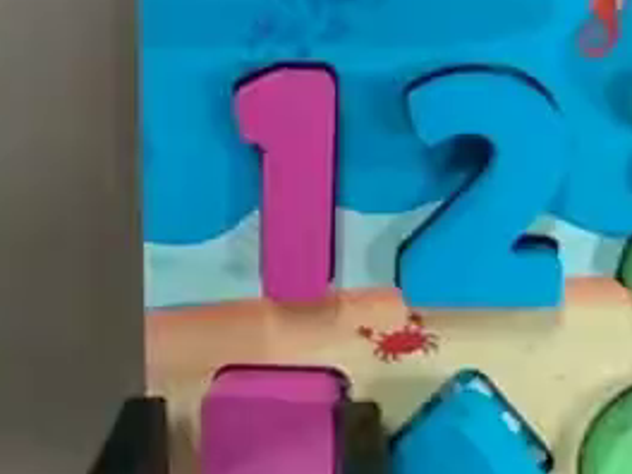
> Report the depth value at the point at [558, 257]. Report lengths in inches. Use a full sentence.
Judging by eye, the point at [558, 257] is 6.0 in from the camera.
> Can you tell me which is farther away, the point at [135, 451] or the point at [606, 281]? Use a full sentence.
Of the point at [135, 451] and the point at [606, 281], the camera is farther from the point at [606, 281].
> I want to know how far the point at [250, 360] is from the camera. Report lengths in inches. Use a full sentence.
The distance from the camera to the point at [250, 360] is 6.4 in.
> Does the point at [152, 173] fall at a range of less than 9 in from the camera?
Yes.
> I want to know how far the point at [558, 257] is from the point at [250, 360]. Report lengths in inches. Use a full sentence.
A straight line from the point at [558, 257] to the point at [250, 360] would be 2.2 in long.
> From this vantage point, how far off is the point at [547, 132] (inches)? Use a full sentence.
Looking through the camera, the point at [547, 132] is about 5.8 in away.
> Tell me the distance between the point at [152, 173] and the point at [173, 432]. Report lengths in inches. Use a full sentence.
The distance from the point at [152, 173] to the point at [173, 432] is 1.8 in.
